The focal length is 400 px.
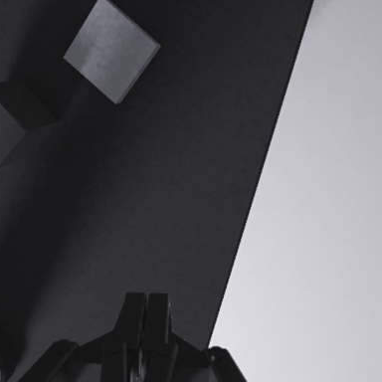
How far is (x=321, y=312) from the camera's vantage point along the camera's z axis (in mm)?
1309

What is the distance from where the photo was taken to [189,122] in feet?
0.893

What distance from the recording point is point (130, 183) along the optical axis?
0.296 meters

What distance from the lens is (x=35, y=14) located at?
0.273m

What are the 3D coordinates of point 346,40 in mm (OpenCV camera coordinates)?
(405, -393, 1056)

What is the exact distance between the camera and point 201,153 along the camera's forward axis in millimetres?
277

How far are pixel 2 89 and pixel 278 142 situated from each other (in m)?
0.990

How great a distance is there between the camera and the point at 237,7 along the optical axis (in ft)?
0.801

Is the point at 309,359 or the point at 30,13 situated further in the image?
the point at 309,359

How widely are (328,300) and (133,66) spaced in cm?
121.4

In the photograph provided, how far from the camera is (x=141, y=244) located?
31.0 centimetres

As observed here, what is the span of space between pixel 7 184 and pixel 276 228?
103.0 centimetres

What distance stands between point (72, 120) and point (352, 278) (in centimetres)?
116.9

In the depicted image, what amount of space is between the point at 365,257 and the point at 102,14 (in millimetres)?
1171

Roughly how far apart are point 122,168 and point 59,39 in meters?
0.101

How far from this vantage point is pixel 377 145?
1119 mm

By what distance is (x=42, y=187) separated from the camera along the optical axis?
0.315 metres

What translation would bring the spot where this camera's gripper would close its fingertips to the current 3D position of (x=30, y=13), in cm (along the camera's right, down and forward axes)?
(-9.8, -16.7, 13.1)

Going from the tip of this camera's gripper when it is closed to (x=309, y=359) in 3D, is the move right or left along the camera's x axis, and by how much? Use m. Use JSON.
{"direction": "right", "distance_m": 0.416}

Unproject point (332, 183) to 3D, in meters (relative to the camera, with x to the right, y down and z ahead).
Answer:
(0.411, -0.022, 1.176)

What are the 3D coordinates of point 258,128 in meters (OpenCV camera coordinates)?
(0.044, -0.041, 0.264)
